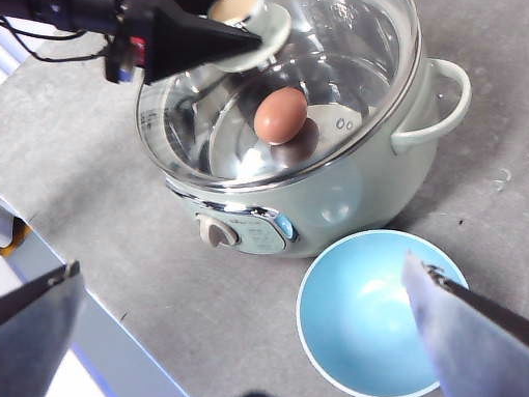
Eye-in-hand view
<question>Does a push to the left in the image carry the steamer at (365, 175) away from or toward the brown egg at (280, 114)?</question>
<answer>toward</answer>
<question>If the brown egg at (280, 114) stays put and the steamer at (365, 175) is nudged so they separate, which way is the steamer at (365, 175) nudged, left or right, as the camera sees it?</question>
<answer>right</answer>
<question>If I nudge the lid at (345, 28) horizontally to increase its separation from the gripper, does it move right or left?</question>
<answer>right</answer>
